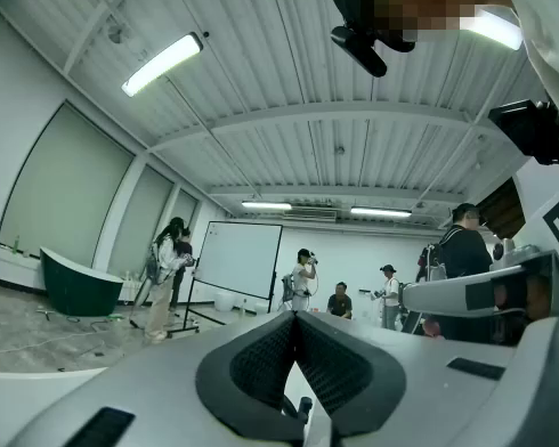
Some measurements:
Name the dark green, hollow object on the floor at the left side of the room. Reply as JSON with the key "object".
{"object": "bathtub"}

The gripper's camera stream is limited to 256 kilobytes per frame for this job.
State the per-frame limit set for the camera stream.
256 kilobytes per frame

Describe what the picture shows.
A wide-angle view over a black-tipped gripper shows a bright white room where several people stand or sit around, some with backpacks.

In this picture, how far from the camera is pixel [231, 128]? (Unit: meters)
2.73 m

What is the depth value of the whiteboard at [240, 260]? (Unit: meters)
2.70 m

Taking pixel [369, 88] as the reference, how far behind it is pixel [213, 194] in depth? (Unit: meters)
3.02 m

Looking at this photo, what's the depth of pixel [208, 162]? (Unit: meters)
3.95 m

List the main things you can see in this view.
A whiteboard on a stand, a dark green bathtub, several people, ceiling lights, window blinds and a black gripper.

